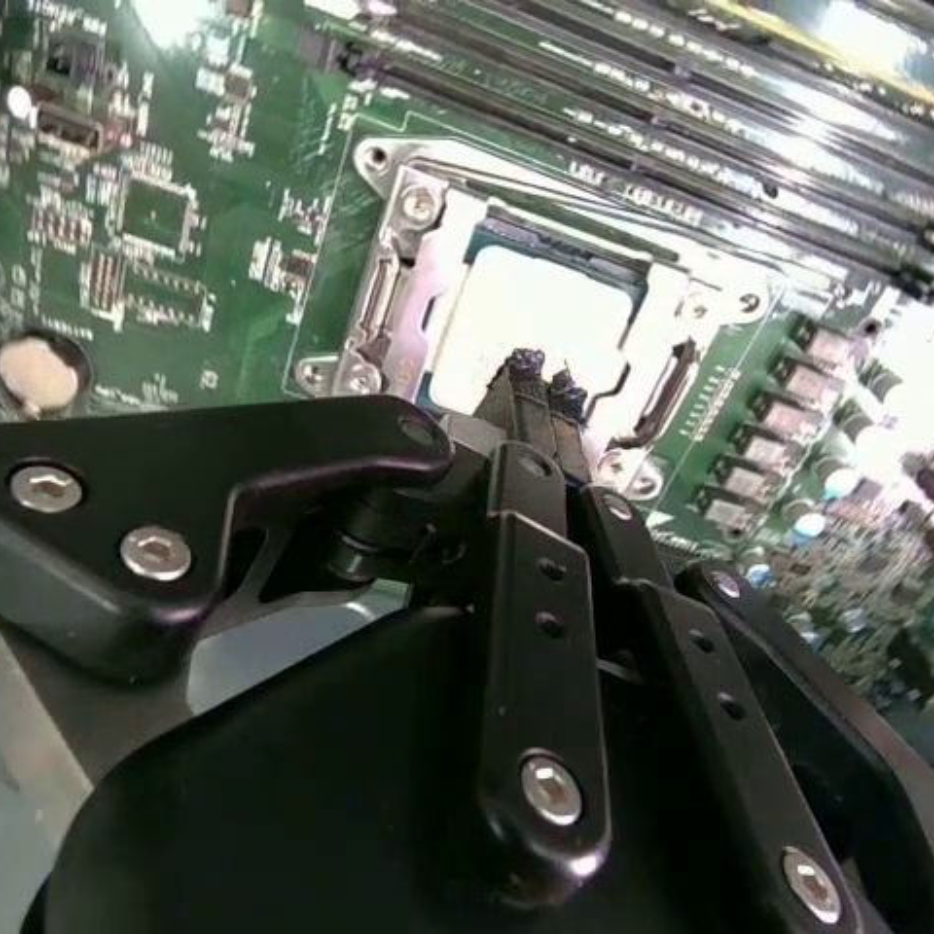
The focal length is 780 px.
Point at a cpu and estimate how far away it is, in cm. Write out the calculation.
Position in the image: (534, 310)
Endpoints: (447, 319), (619, 370)
Apparent span = √((619 - 447)² + (370 - 319)²) = 179 px
True span ≈ 4.3 cm
Distance = focal length · true span / apparent span = 780 · 4.3 / 179 = 18.7 cm
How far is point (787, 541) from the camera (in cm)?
22.2
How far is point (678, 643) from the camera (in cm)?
9.0
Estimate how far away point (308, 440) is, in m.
0.10
